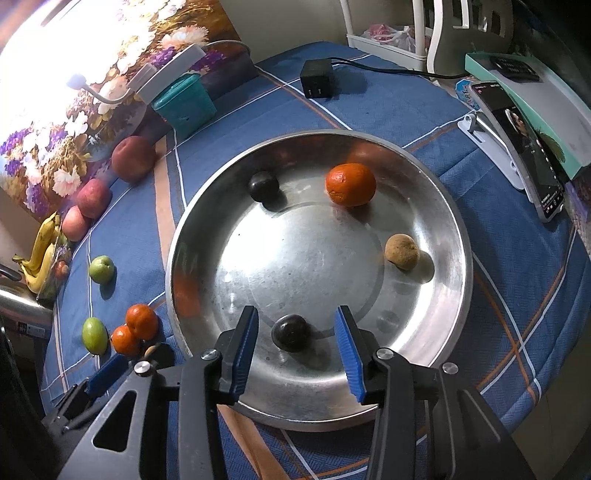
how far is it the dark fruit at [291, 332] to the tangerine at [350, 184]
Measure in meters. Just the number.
0.110
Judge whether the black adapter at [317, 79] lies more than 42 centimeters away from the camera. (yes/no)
no
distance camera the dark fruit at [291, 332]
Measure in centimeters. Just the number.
14.3
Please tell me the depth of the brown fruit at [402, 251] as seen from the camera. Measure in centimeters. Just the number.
13.8
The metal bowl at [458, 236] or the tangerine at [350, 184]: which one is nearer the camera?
metal bowl
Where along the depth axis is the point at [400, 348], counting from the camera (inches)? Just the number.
5.2
